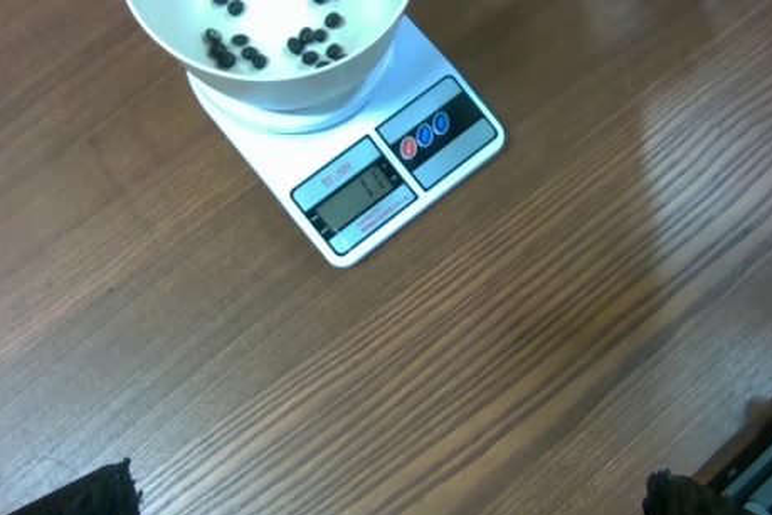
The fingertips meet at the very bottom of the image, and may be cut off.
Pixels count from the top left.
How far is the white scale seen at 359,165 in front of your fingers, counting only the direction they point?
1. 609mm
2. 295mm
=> 2. 295mm
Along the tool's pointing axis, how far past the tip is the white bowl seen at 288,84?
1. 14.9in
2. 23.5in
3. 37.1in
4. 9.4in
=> 4. 9.4in
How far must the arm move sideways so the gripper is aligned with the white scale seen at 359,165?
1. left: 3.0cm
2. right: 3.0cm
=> 1. left: 3.0cm
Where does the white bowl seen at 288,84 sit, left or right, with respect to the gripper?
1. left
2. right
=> 1. left
